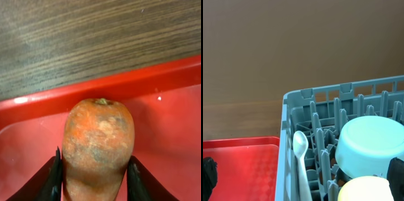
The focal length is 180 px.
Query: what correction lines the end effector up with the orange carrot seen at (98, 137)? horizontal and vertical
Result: right: 0.2cm, up: 2.1cm
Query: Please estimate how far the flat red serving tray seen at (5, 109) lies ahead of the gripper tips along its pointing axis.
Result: 2.2cm
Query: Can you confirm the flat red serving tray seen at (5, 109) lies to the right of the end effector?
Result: no
